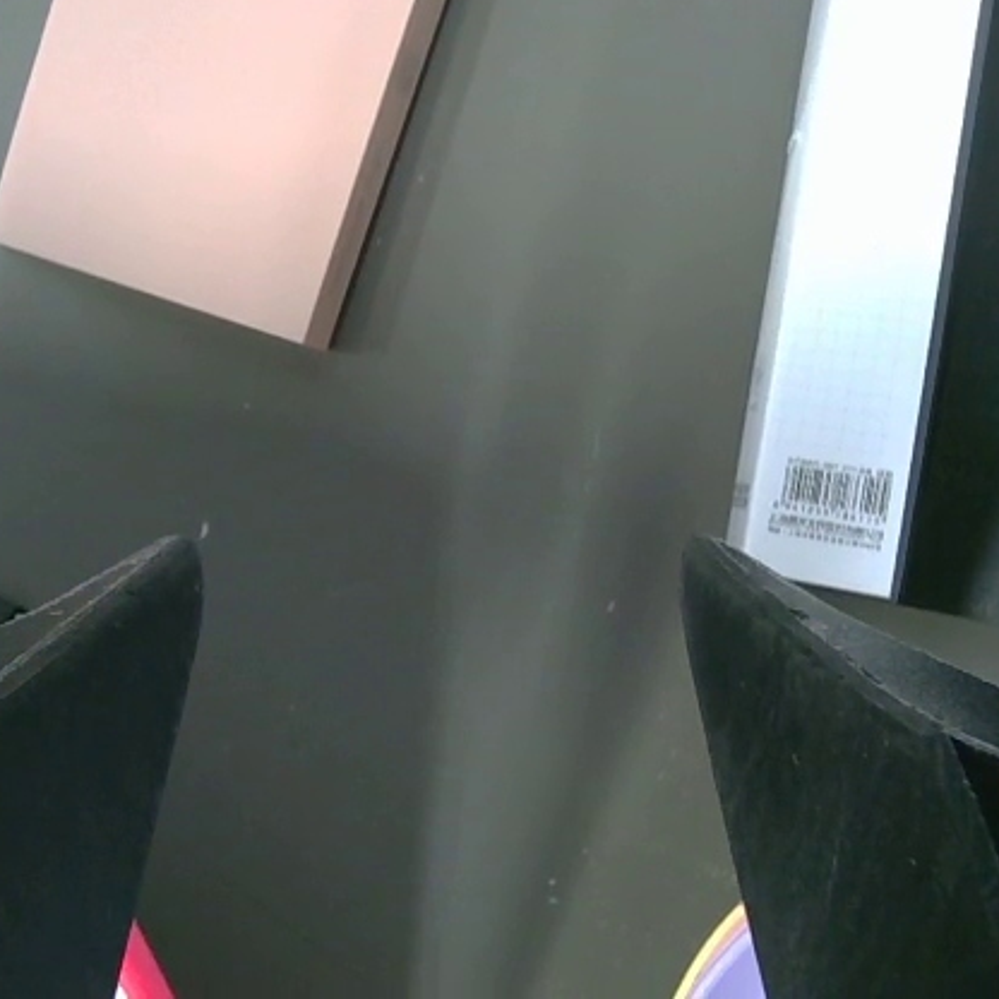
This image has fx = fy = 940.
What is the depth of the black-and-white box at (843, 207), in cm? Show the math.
True size ≈ 4.2 cm
Opposite edges: (782, 198), (948, 224)
Size in the image = sqrt((948 - 782)^2 + (224 - 198)^2) = 168 px
Distance = focal length * true size / size in the image = 940 * 4.2 / 168 = 23.5 cm
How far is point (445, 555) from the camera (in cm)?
30.8
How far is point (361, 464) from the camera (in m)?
0.329
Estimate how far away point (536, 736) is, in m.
0.285
